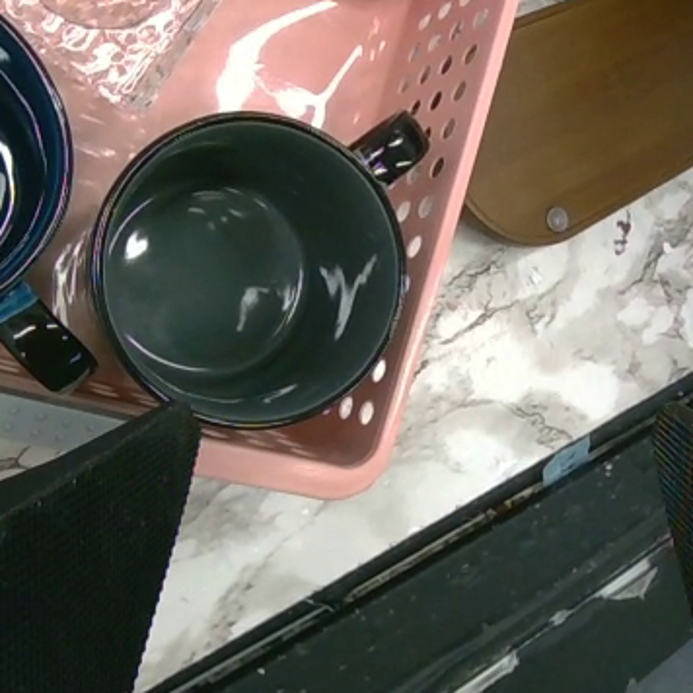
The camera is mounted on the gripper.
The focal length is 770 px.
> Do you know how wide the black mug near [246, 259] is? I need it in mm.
around 88 mm
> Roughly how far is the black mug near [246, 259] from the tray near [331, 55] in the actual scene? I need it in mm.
around 99 mm
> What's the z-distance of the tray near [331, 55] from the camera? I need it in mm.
around 323 mm
